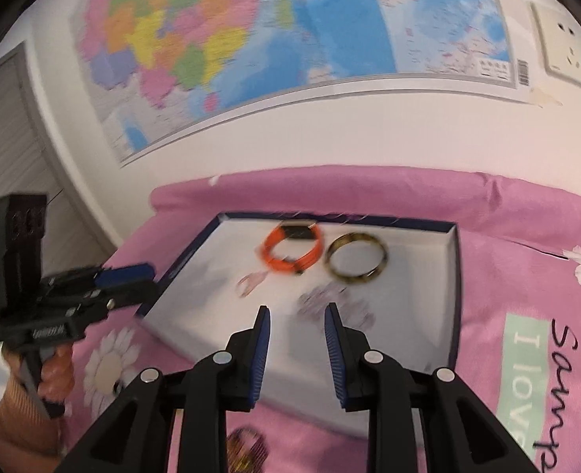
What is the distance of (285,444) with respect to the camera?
0.397 ft

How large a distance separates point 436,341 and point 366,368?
0.12 metres

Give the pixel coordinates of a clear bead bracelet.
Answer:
[318, 301]

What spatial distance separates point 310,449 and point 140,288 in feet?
0.54

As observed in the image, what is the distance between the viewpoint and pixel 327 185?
316 mm

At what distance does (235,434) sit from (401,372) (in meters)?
0.15

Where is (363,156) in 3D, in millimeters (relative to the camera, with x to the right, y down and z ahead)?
(93, -103, 288)

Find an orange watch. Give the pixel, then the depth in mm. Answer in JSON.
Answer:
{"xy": [292, 248], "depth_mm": 272}

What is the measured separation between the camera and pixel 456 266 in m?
0.16

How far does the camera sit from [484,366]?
113 mm

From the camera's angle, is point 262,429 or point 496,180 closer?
point 262,429

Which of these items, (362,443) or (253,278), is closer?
(362,443)

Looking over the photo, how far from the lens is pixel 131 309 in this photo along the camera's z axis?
0.937 feet

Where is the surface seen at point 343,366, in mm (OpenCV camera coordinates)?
(18, 45, 74)

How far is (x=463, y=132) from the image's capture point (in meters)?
0.20

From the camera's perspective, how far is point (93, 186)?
93.4 centimetres

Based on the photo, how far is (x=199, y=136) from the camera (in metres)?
0.40

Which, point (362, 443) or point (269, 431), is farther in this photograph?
point (269, 431)

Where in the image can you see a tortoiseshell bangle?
(357,264)

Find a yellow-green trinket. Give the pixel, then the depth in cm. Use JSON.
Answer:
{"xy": [245, 447], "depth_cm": 12.4}

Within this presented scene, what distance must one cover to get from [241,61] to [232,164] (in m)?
0.19
